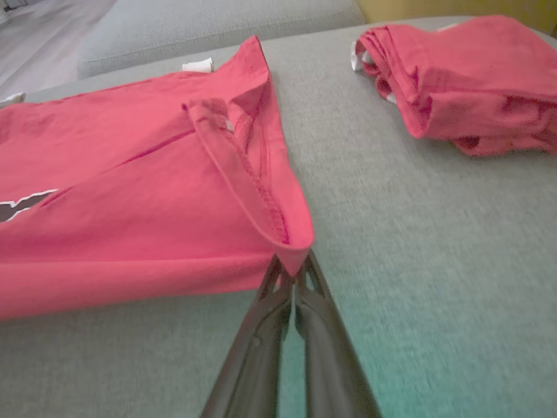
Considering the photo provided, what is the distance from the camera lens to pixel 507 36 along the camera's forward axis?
0.21 metres

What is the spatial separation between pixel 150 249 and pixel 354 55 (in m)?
0.23

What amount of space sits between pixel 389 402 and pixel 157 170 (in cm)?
14.0

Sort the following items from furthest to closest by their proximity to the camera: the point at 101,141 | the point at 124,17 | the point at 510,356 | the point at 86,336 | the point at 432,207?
the point at 124,17 > the point at 101,141 > the point at 432,207 > the point at 86,336 > the point at 510,356

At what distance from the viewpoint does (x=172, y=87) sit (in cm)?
26.1

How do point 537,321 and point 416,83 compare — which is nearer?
point 537,321

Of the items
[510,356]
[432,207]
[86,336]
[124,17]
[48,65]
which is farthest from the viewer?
[48,65]

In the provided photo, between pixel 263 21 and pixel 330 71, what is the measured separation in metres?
0.33

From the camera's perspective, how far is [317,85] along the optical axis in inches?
9.71

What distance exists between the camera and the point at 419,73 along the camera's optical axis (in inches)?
6.41

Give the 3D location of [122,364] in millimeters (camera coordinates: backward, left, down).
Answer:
(-124, 70, 69)

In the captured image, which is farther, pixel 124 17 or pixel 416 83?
pixel 124 17

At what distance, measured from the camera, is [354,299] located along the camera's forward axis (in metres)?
0.13

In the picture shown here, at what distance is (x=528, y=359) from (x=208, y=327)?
0.453 ft

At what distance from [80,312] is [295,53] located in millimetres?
292

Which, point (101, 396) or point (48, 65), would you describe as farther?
point (48, 65)

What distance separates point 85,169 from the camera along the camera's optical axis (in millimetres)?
195

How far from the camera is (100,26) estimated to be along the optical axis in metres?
0.58

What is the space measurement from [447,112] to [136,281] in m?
0.17

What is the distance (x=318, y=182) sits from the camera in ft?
0.57

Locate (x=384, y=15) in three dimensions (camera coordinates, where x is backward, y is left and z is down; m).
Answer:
(-0.519, -0.189, -0.343)

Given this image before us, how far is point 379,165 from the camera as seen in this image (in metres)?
0.18

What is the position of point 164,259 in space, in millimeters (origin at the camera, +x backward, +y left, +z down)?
(-125, 50, 22)
